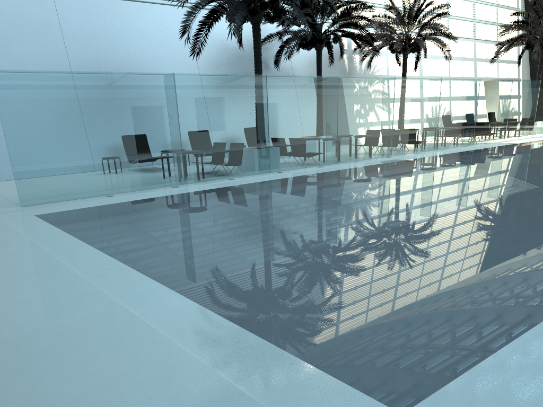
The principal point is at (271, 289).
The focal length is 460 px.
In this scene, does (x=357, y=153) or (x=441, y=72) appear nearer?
(x=357, y=153)

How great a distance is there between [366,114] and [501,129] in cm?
951

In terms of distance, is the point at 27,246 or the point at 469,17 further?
the point at 469,17

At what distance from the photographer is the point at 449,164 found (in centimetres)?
1429

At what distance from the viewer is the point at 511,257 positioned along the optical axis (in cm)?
533

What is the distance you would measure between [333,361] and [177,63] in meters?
17.8

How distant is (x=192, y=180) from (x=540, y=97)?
19945 millimetres

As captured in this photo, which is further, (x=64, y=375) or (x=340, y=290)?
(x=340, y=290)

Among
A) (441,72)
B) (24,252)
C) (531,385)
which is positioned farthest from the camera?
(441,72)

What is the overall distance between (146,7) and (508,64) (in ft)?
90.1

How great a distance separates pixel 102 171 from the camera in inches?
419

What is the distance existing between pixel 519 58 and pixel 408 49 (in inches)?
331

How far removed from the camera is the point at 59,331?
152 inches

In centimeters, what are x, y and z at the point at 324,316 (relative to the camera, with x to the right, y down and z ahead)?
(46, 24, 401)

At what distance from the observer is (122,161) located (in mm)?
10876

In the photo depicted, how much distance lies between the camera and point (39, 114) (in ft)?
31.4

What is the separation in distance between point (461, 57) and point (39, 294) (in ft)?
106

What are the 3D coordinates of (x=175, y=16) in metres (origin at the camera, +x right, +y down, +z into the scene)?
(-3.71, -10.54, 17.82)

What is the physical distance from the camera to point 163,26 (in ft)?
57.6

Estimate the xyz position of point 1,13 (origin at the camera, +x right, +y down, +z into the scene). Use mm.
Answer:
(-8401, -8586, 14376)

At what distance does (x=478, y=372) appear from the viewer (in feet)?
10.0

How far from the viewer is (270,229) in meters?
7.13

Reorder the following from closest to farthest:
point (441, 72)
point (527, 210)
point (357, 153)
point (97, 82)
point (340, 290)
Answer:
point (340, 290)
point (527, 210)
point (97, 82)
point (357, 153)
point (441, 72)
